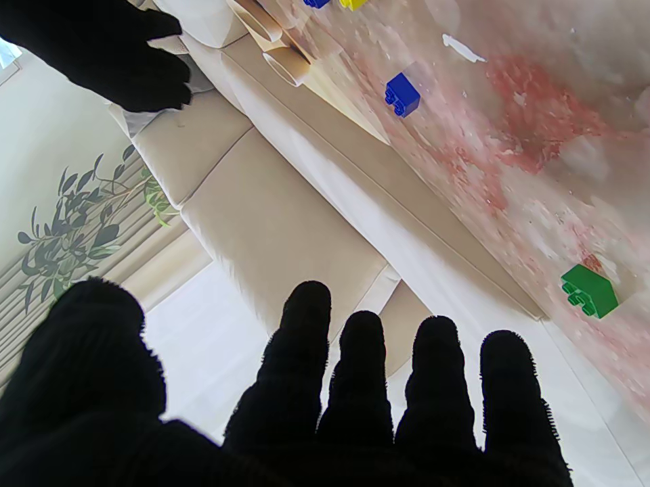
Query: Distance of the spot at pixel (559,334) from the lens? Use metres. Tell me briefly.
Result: In camera coordinates, the spot at pixel (559,334) has a depth of 0.483 metres.
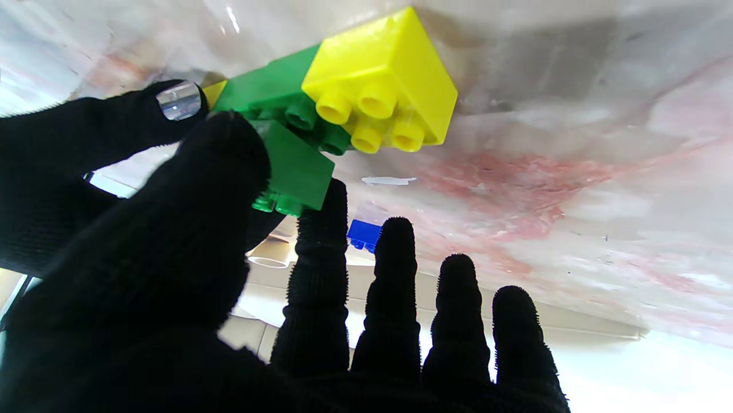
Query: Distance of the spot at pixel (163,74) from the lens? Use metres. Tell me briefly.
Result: In camera coordinates, the spot at pixel (163,74) has a depth of 0.150 metres.
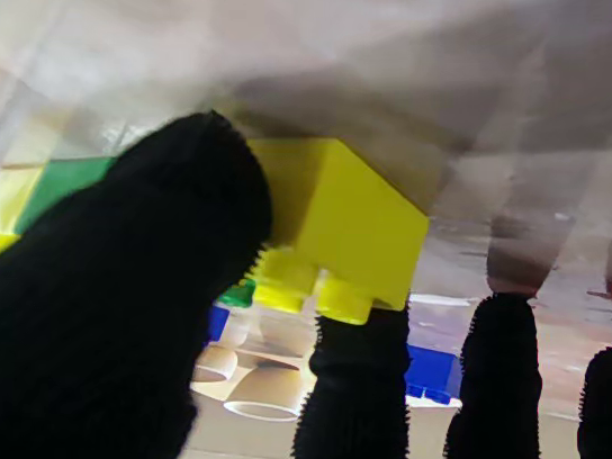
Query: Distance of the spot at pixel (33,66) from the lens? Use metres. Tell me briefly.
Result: In camera coordinates, the spot at pixel (33,66) has a depth of 0.117 metres.
